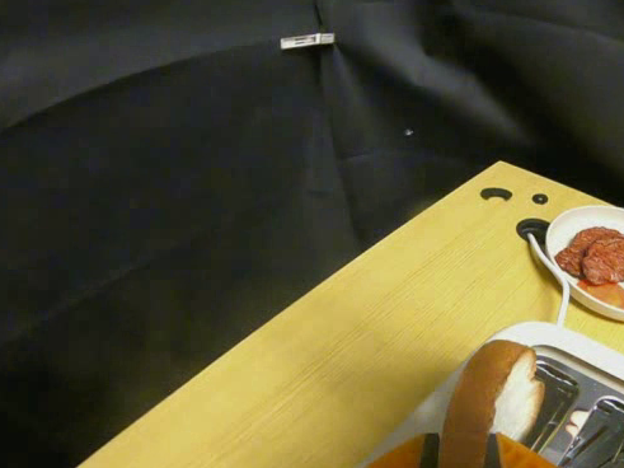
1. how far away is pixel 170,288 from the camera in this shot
0.741m from the camera.
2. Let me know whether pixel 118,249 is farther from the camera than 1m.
No
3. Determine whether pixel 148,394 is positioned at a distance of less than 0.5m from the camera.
No
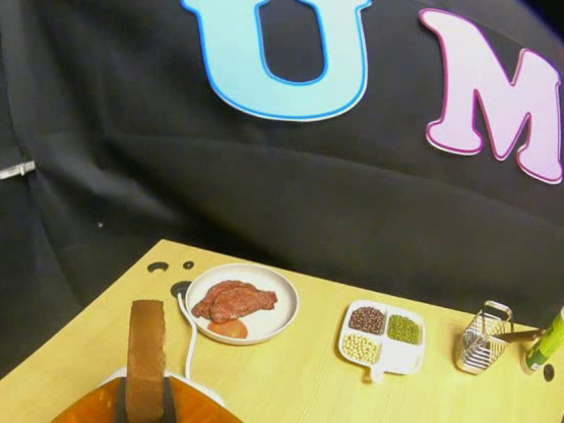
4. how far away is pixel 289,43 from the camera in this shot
0.533m from the camera.
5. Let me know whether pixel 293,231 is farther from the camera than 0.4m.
Yes
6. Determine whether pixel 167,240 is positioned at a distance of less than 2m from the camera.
Yes
